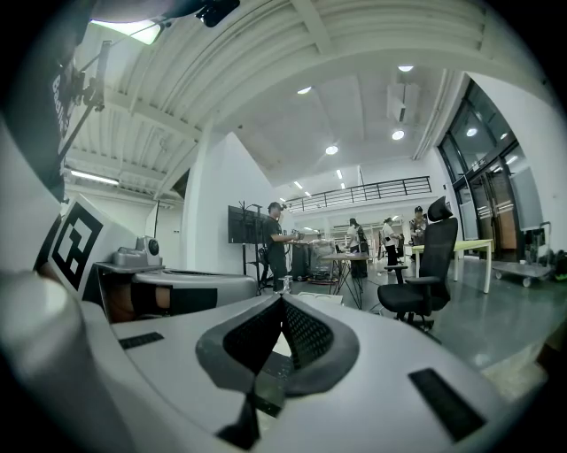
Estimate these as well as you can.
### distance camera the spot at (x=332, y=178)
approximately 6.286 m

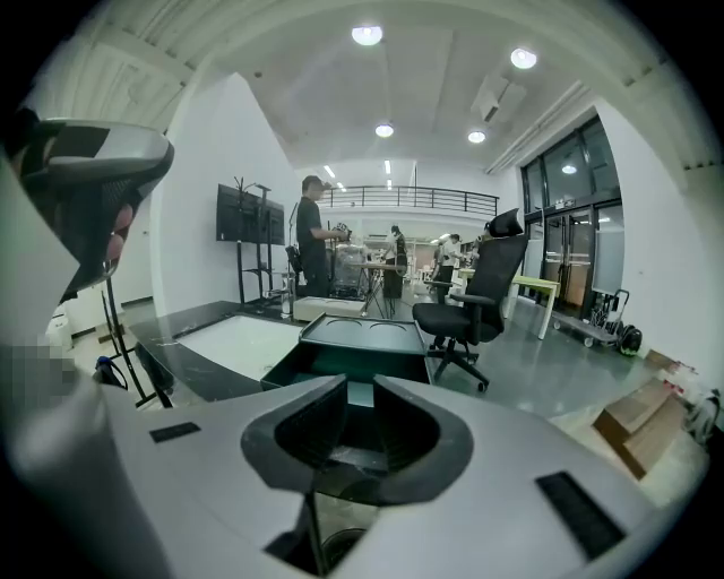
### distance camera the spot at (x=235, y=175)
approximately 1.637 m

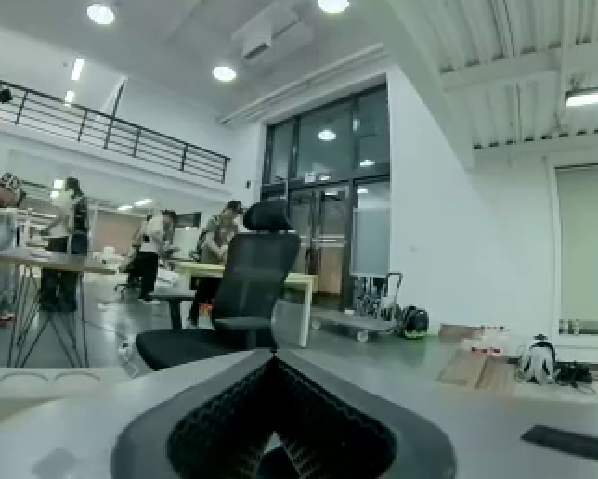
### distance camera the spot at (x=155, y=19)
approximately 3.974 m

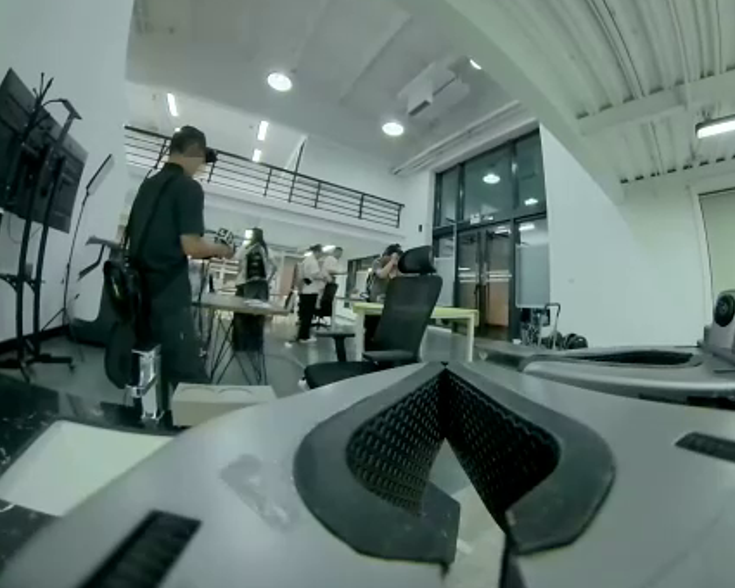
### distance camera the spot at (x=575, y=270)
approximately 3.067 m

